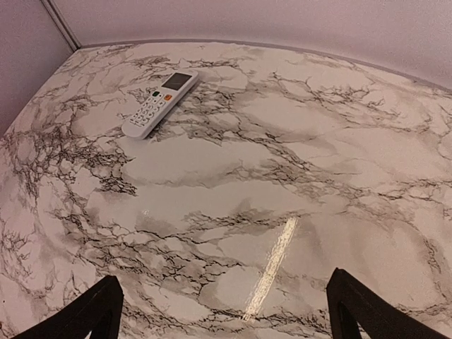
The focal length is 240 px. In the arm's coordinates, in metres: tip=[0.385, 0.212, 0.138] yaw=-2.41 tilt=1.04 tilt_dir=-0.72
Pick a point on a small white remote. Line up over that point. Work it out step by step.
Small white remote: at (165, 97)
Where the gripper would land: (250, 298)
Offset right in the image ≈ -0.101 m
Offset up in the image ≈ 0.259 m
Image right, in the arm's axes = (cos(yaw), sin(yaw)) = (cos(-2.41), sin(-2.41)) = (-0.744, -0.668)
Image up, in the arm's axes = (-sin(yaw), cos(yaw)) = (0.668, -0.744)
Move = offset right × image right + offset up × image up = -0.101 × (-0.744, -0.668) + 0.259 × (0.668, -0.744) = (0.248, -0.125) m
New position = tip + move = (0.385, 0.212) + (0.248, -0.125) = (0.633, 0.087) m
Length of the move = √(0.248² + (-0.125)²) = 0.278 m
Lined up before the move (within 0.02 m)? 0.278 ≥ 0.02, so no
